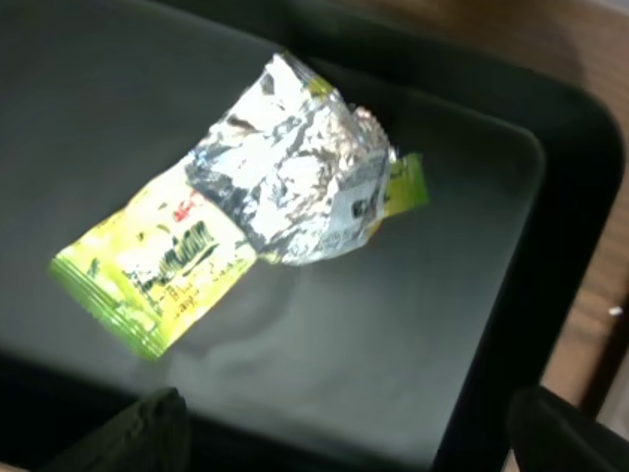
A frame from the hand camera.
depth from camera for point (x=217, y=206)
(1) 20 cm (2) 40 cm (3) 5 cm (4) 10 cm
(1)
What depth would a depth sensor at the camera report for point (x=292, y=162)?
(1) 27 cm (2) 18 cm (3) 40 cm
(2)
What depth does the camera see point (x=90, y=371) at?
(1) 41 cm (2) 21 cm
(2)
Give the depth of point (x=513, y=280) relative to the camera.
(1) 72 cm (2) 19 cm (3) 37 cm (4) 139 cm
(2)
how about point (x=321, y=272), is it farther than 10 cm from the camera
(1) No (2) Yes
(2)
Checking: how far is point (x=50, y=188) from my camera right now?
(1) 21 cm (2) 33 cm (3) 53 cm (4) 85 cm
(1)
Camera distance of point (x=381, y=96)?
(1) 19 cm (2) 5 cm (3) 2 cm (4) 10 cm
(1)
